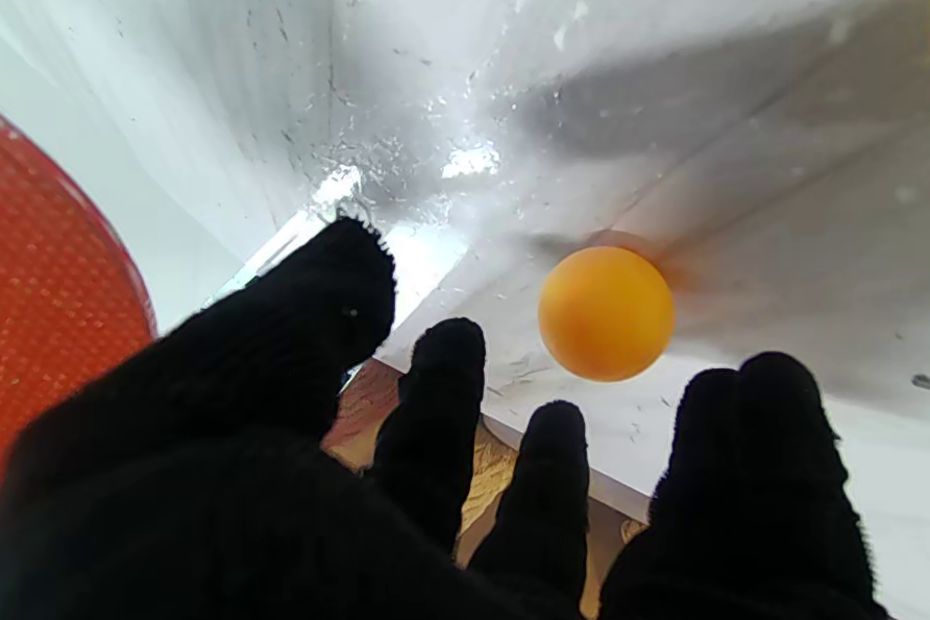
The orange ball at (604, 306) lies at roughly 6.1in from the camera.
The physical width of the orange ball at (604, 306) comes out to 1.5in.
